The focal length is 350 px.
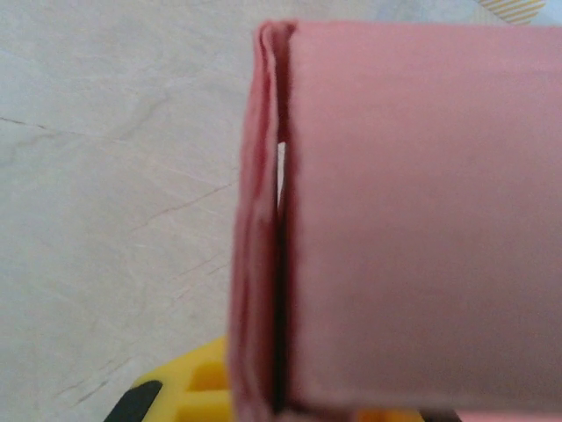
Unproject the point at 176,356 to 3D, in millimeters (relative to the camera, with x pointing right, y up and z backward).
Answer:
(-31, -45, -107)

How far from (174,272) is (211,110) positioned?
0.097 meters

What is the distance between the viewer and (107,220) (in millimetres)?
128

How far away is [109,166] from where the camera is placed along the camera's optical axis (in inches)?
5.62

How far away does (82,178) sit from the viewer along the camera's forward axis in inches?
5.34

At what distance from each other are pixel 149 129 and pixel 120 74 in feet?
0.144

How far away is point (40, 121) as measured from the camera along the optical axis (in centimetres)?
14.6

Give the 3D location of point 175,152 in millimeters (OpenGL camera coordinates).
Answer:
(-46, 27, -158)

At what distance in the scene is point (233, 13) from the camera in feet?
0.846

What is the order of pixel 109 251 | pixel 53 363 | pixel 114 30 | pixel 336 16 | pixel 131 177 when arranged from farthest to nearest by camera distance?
pixel 336 16
pixel 114 30
pixel 131 177
pixel 109 251
pixel 53 363

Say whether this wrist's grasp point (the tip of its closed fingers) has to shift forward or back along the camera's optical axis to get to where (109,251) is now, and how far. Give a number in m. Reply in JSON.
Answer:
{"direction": "forward", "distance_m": 0.028}

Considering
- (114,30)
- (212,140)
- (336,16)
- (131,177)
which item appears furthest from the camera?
(336,16)

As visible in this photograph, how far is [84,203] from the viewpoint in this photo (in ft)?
0.425

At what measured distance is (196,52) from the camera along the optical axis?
0.697ft

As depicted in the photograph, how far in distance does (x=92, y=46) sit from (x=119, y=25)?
0.030 metres

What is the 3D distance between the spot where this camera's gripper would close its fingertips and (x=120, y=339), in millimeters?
50

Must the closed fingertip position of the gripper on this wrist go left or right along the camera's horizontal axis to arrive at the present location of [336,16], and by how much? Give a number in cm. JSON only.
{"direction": "right", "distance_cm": 5.5}

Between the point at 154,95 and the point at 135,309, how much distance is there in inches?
4.50

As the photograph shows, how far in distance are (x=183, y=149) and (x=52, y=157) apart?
2.09 inches

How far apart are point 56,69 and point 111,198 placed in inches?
3.38

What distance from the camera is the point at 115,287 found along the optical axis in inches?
4.50

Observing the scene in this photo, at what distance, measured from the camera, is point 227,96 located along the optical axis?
0.195m

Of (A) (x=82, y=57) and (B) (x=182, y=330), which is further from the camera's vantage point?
(A) (x=82, y=57)

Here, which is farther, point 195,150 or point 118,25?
point 118,25

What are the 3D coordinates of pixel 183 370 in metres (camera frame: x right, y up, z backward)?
(-0.018, -0.031, -0.066)

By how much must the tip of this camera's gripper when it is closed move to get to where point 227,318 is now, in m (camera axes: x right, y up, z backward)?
(-0.017, -0.002, -0.026)

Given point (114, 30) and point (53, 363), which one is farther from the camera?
point (114, 30)
